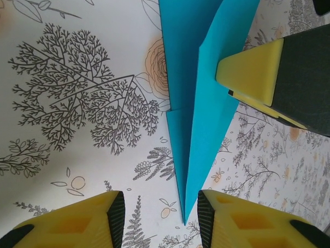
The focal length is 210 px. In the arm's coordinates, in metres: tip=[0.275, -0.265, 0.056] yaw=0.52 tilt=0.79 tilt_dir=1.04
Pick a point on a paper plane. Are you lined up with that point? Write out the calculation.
Paper plane: pixel (199, 99)
Going straight down, the gripper lands at: (113, 175)
Error right in the image ≈ 0.049 m
Error up in the image ≈ 0.043 m
Image right, in the arm's axes = (cos(yaw), sin(yaw)) = (cos(0.52), sin(0.52)) = (0.868, 0.497)
Image up, in the arm's axes = (-sin(yaw), cos(yaw)) = (-0.497, 0.868)
Move = error right × image right + error up × image up = 0.049 × (0.868, 0.497) + 0.043 × (-0.497, 0.868) = (0.021, 0.062) m
Goal = tip + move = (0.275, -0.265) + (0.021, 0.062) = (0.296, -0.203) m
Distance to move = √(0.021² + 0.062²) = 0.065 m
Lined up (within 0.02 m)? 0.065 ≥ 0.02, so no
